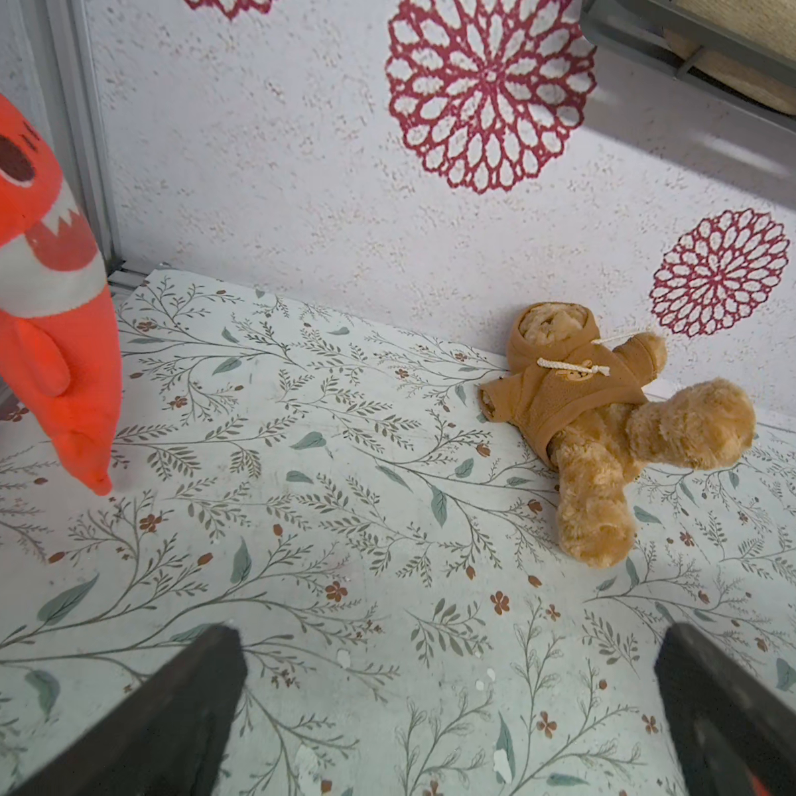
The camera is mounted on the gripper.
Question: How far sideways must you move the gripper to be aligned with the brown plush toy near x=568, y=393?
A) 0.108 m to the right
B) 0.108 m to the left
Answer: A

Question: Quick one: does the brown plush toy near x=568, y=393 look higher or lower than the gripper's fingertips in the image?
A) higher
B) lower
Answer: A

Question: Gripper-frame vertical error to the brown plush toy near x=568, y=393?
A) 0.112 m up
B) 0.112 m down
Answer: B

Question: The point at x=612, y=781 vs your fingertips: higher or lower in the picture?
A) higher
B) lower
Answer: B

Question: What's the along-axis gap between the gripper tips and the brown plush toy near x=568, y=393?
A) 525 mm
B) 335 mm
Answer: B

